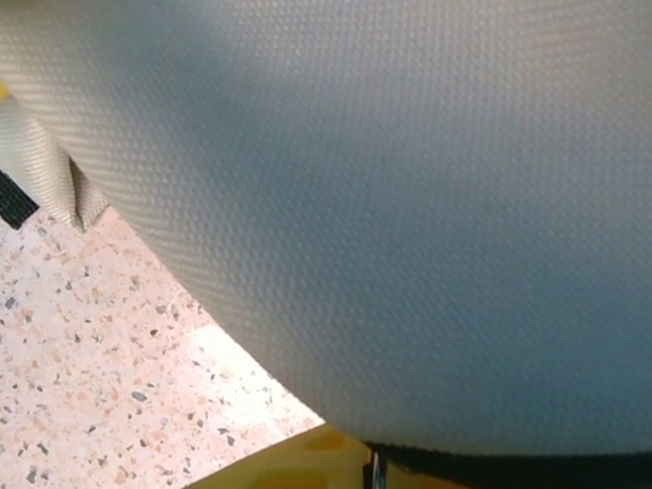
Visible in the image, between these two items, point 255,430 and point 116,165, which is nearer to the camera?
point 116,165

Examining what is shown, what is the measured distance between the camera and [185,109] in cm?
6.6

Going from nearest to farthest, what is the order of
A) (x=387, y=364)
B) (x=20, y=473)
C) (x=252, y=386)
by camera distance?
(x=387, y=364)
(x=252, y=386)
(x=20, y=473)

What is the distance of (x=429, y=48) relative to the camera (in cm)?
6.4

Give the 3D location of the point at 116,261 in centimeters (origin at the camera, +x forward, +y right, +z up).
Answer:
(15.9, -5.7, -0.5)

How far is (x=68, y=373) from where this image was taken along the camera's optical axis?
0.553ft

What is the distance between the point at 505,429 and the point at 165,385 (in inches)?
4.94

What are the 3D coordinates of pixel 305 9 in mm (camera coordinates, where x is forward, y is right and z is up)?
(68, -2, 29)

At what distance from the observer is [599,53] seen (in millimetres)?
58

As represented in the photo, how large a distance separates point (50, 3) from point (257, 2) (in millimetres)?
25

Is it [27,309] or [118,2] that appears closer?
[118,2]

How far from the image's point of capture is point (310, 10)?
0.068 m

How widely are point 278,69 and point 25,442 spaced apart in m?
0.160

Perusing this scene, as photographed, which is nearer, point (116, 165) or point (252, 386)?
point (116, 165)

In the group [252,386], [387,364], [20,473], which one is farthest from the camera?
[20,473]

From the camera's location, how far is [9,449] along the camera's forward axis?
178 mm

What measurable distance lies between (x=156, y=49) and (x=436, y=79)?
3.4cm

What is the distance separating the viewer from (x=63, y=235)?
162 millimetres

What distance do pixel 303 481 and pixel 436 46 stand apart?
55mm

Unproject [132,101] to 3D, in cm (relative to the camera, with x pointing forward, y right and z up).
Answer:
(6.6, -2.2, 1.7)

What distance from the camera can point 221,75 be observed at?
6.8cm

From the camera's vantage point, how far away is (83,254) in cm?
16.1

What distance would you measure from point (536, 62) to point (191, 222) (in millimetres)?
42
